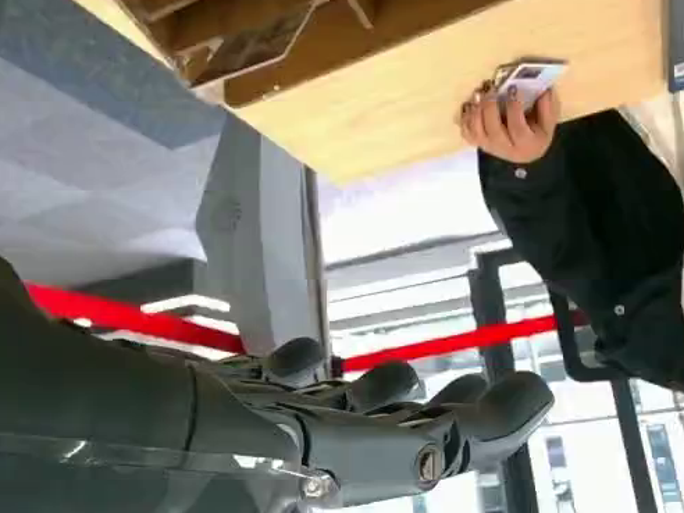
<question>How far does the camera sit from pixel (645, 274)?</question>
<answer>34.8 inches</answer>
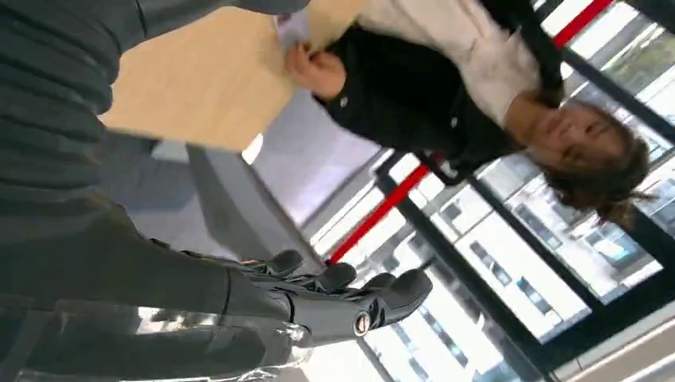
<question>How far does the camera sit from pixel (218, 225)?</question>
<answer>57.0 inches</answer>
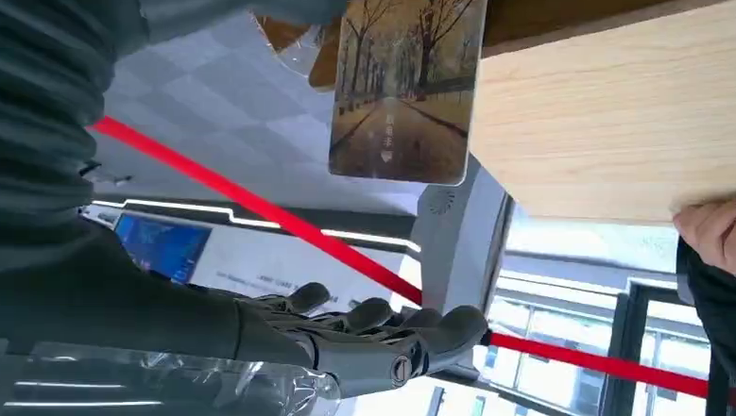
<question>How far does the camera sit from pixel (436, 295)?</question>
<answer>47.9 inches</answer>
